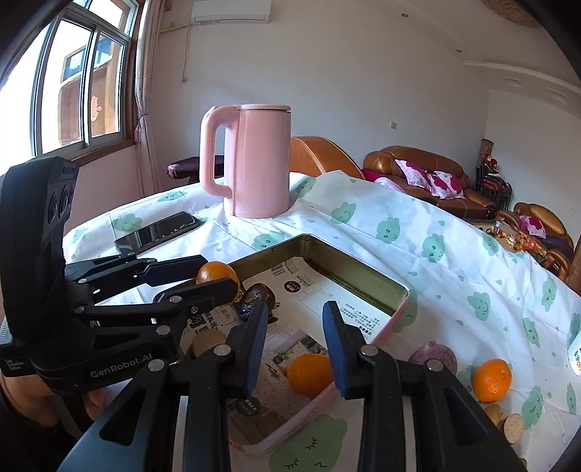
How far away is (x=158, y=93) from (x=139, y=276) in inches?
95.79

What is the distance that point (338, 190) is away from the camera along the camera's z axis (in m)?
0.449

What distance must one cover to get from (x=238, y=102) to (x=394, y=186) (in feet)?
5.620

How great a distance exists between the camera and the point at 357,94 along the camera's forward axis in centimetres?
207.2

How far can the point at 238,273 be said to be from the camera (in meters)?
0.229

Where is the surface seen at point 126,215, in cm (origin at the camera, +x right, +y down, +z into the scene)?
(-32.4, -6.8, 34.1)

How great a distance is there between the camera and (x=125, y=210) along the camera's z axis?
349 mm

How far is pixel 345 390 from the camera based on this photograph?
63 mm

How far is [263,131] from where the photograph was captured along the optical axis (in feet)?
1.121

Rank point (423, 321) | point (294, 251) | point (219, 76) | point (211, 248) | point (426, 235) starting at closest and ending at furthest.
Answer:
1. point (423, 321)
2. point (294, 251)
3. point (211, 248)
4. point (426, 235)
5. point (219, 76)

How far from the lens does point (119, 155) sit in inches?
51.77

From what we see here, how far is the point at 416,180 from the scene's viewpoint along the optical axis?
2.045m

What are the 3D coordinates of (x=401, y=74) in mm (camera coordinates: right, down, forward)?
(1414, -2298, 1982)

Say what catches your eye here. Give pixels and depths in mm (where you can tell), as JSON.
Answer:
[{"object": "purple fruit", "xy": [441, 352], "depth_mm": 132}, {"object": "phone", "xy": [159, 230], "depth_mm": 337}, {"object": "dark fruit", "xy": [256, 296]}, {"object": "orange", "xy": [214, 272], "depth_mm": 162}, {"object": "pink kettle", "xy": [254, 159], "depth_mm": 365}, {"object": "counter", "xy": [453, 261], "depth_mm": 312}]

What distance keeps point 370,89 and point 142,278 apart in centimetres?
293.7

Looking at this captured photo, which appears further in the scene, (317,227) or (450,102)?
(450,102)

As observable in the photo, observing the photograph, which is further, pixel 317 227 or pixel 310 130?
pixel 310 130

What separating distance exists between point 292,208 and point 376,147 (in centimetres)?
258.2
